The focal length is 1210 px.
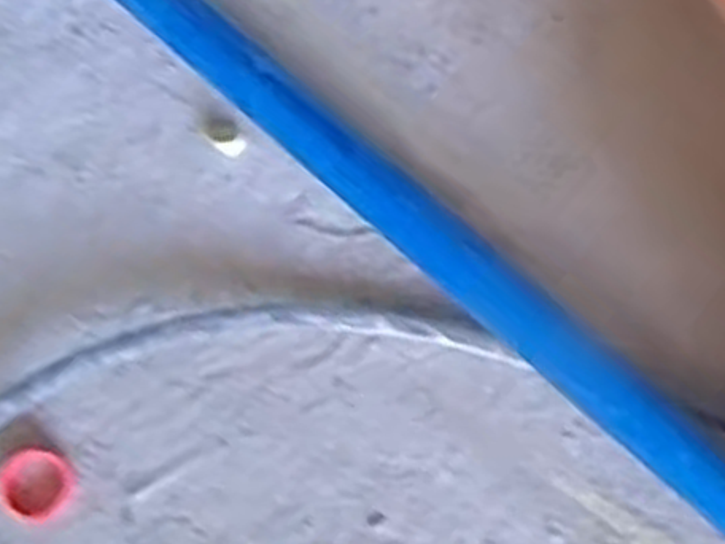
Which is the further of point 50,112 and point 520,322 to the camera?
point 50,112

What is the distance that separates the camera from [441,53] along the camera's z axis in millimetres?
386

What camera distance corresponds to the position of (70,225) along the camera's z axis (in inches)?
14.99

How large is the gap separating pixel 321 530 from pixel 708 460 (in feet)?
0.367

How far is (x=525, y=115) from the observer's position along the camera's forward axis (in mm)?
379

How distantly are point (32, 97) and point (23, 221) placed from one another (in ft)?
0.138

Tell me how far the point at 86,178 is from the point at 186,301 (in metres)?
0.052

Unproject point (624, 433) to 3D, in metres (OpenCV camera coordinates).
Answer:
(0.073, 0.045, 0.333)

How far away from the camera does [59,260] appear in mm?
379

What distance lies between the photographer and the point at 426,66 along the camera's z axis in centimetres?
38.5

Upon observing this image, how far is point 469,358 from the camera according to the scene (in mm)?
362

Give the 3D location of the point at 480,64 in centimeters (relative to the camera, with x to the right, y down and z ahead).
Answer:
(3.8, -6.6, 38.3)

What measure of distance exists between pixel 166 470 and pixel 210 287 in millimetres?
56

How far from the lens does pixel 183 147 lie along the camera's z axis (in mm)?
385

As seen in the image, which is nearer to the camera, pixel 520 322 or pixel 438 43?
pixel 520 322

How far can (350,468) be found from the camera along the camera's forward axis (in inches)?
14.06

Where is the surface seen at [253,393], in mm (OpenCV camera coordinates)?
(-32, 36, 363)

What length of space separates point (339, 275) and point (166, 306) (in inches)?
2.12

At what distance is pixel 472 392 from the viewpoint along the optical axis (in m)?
0.360

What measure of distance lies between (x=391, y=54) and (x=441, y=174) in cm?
4.3
